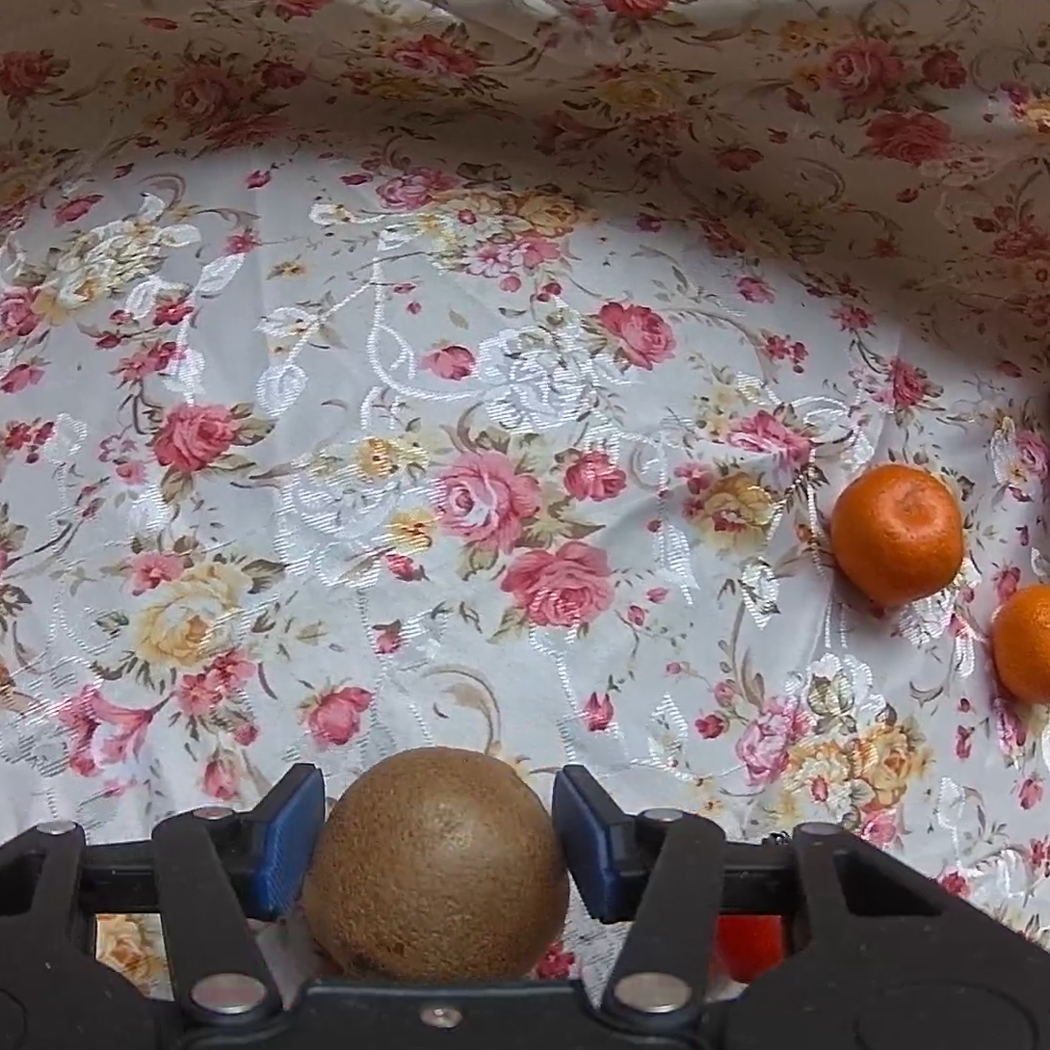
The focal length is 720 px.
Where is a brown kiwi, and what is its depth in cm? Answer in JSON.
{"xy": [439, 866], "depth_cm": 11.6}
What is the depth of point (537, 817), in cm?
12.8
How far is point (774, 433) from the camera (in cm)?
20.4
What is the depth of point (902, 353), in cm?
21.9
